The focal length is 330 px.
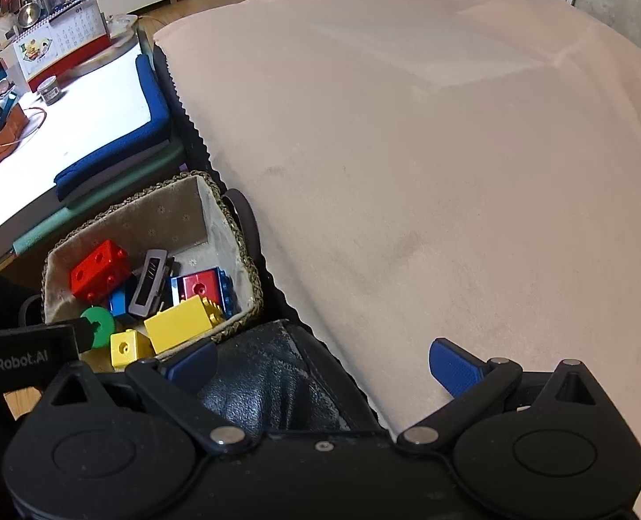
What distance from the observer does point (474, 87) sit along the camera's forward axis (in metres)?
0.31

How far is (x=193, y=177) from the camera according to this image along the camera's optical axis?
32.9 centimetres

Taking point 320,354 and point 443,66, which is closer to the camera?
point 320,354

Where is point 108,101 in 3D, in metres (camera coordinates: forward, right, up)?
(0.490, -0.409, 0.305)

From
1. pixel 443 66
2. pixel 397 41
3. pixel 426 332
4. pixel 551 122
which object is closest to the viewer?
pixel 426 332

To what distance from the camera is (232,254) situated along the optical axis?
30.4 cm

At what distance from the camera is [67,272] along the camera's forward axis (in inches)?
12.09

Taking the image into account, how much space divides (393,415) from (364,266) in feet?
0.34

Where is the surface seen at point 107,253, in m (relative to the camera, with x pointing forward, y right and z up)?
(0.305, -0.231, 0.007)

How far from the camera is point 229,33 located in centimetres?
43.5

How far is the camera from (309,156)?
273mm

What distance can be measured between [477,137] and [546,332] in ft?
0.60

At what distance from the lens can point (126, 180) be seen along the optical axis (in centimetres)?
44.6

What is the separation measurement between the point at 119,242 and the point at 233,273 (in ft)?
0.49

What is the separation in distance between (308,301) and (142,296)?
207mm

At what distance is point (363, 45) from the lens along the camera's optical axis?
1.239 feet

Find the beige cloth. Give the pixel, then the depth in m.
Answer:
[428, 168], 0.253 m

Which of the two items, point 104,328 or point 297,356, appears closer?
point 297,356
